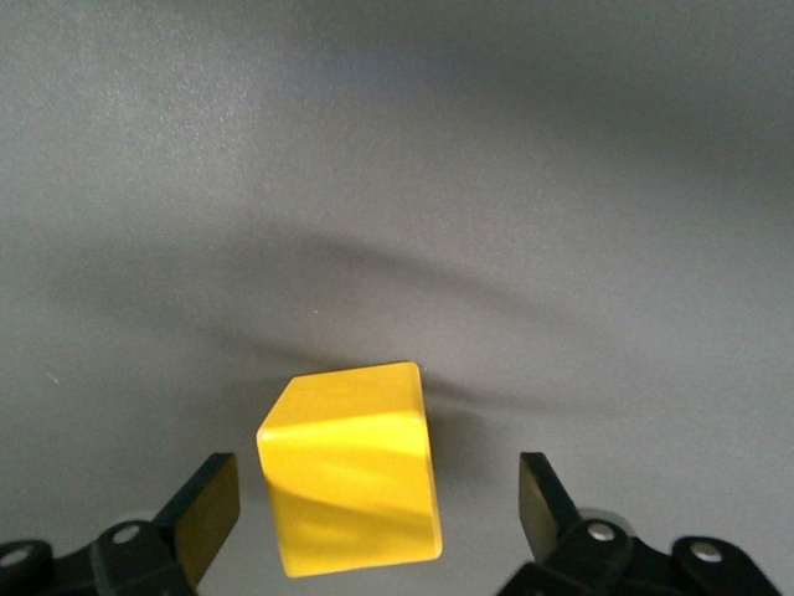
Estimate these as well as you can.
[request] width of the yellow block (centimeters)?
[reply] ~4.7 cm.
